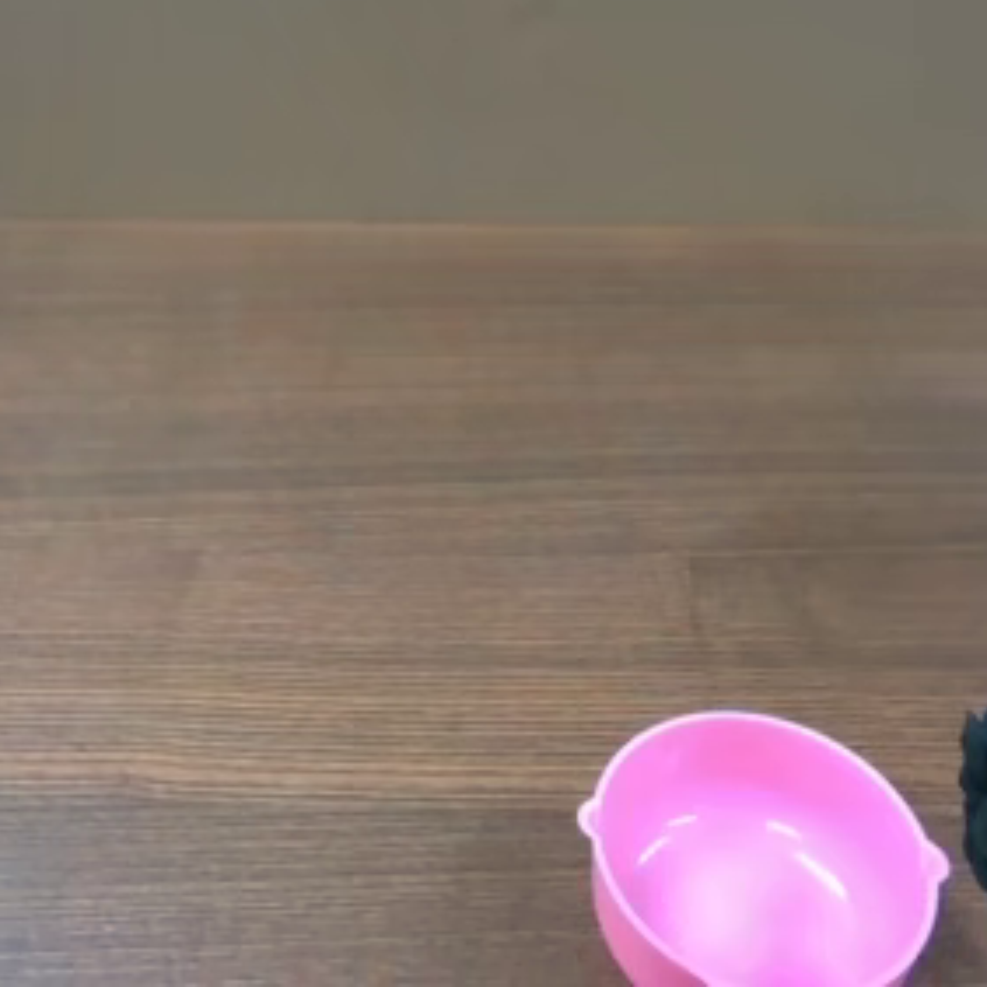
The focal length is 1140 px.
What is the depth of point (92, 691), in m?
0.328
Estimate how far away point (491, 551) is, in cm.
38.6
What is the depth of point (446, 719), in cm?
32.1
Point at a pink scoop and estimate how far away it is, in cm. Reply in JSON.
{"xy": [764, 862], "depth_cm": 26.9}
